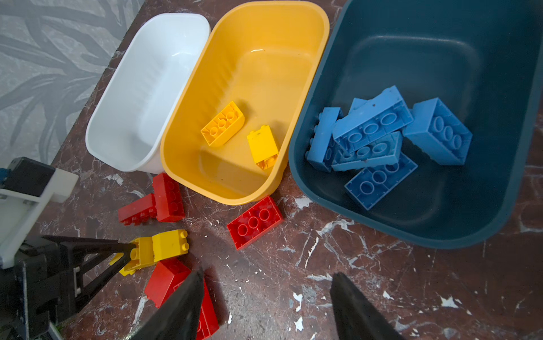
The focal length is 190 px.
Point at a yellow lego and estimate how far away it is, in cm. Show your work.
Location: (264, 151)
Edge pixels: (251, 151), (275, 143)
Size in the image = sqrt((275 - 251)^2 + (151 - 143)^2) = 25 px
Physical size ≈ 3.1 cm
Depth = focal length * physical size / size in the image = 190 * 3.1 / 25 = 23.6 cm
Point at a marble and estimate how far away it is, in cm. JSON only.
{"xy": [468, 293], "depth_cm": 17.3}
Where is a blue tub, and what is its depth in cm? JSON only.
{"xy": [457, 51], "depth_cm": 22.0}
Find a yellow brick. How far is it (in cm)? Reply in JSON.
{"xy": [170, 246], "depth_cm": 25.7}
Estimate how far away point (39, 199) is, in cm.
18.4
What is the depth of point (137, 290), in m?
0.28
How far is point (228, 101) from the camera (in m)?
0.31
